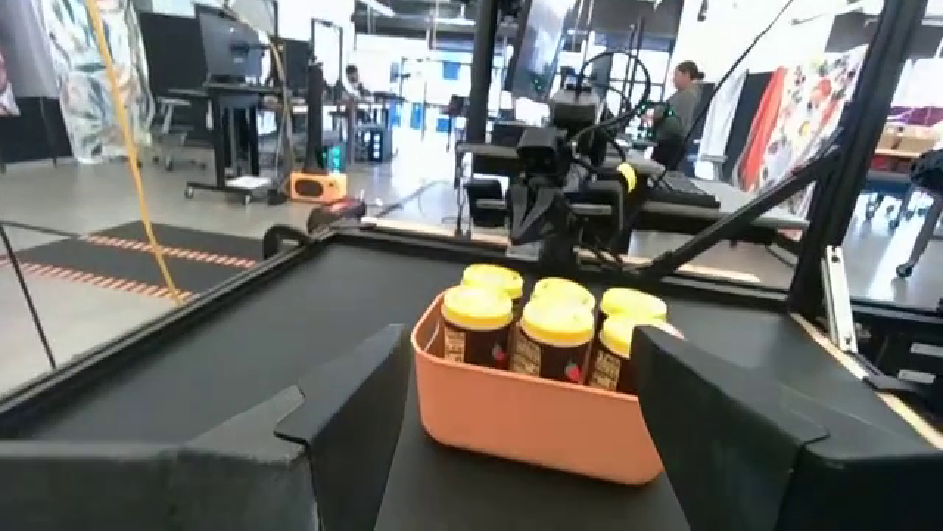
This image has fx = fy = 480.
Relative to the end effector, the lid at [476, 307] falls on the left.
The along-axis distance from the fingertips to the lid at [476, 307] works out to 20.2 centimeters.
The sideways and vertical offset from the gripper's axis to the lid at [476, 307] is 1.0 centimeters to the left and 8.0 centimeters down.
